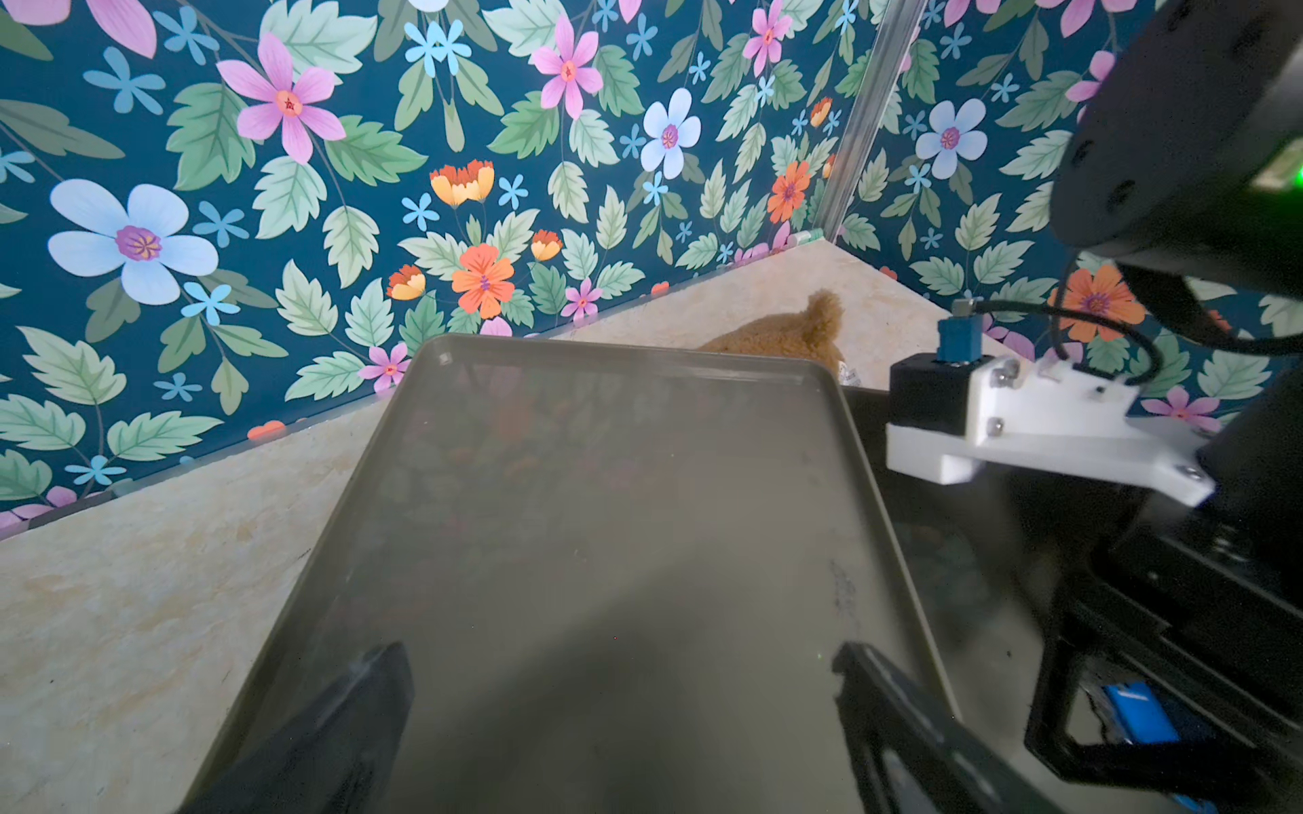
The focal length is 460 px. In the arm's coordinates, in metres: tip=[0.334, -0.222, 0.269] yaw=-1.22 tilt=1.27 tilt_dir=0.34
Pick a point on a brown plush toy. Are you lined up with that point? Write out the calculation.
Brown plush toy: at (780, 334)
Where the gripper would land if lowered vertically: (624, 726)
Error right in the image ≈ 0.126 m
Error up in the image ≈ 0.269 m
Image right, in the arm's axes = (cos(yaw), sin(yaw)) = (cos(-1.22), sin(-1.22)) = (0.344, -0.939)
Image up, in the arm's axes = (-sin(yaw), cos(yaw)) = (0.939, 0.344)
Move = error right × image right + error up × image up = 0.126 × (0.344, -0.939) + 0.269 × (0.939, 0.344) = (0.296, -0.026) m
New position = tip + move = (0.334, -0.222) + (0.296, -0.026) = (0.630, -0.248) m
Length of the move = √(0.296² + (-0.026)²) = 0.297 m
Lined up (within 0.02 m)? 0.297 ≥ 0.02, so no
